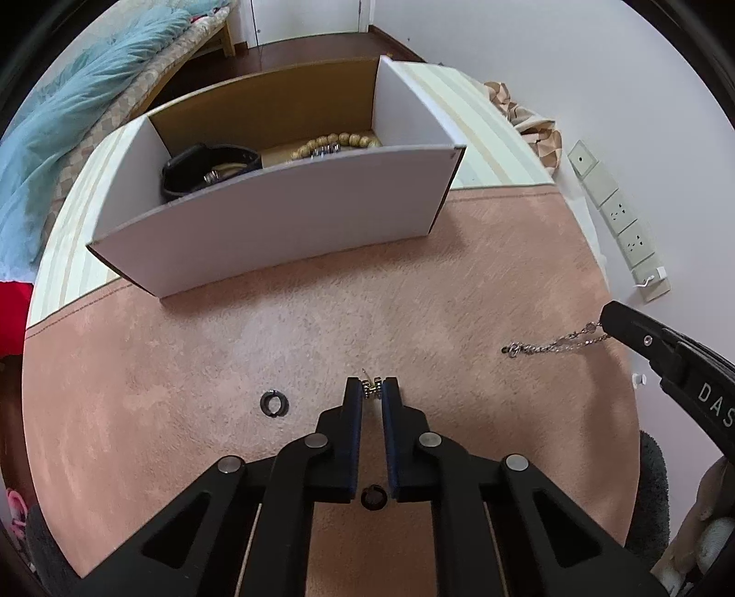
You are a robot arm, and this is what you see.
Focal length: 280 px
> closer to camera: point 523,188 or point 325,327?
Point 325,327.
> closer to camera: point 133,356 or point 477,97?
Point 133,356.
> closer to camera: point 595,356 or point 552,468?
Point 552,468.
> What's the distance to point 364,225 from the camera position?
About 0.143 m.
